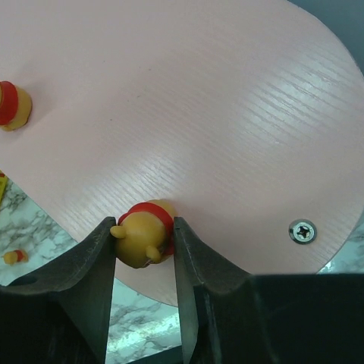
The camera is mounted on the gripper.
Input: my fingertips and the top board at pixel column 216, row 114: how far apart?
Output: About 7.0 centimeters from the top board at pixel column 216, row 114.
